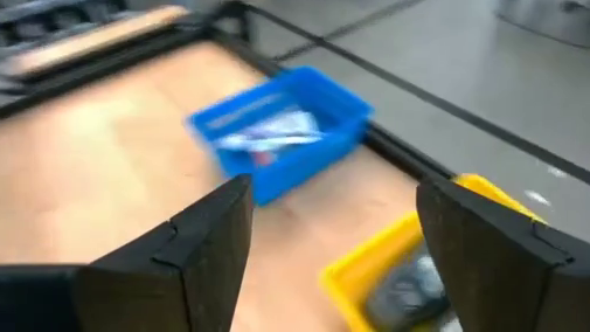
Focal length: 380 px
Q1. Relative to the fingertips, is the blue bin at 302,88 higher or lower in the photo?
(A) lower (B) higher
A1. (B) higher

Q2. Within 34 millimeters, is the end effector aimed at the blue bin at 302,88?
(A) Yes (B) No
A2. (B) No

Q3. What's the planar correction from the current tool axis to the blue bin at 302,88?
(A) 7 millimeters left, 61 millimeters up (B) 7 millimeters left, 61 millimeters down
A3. (B) 7 millimeters left, 61 millimeters down

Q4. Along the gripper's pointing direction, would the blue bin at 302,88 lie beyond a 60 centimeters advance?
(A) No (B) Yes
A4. (A) No

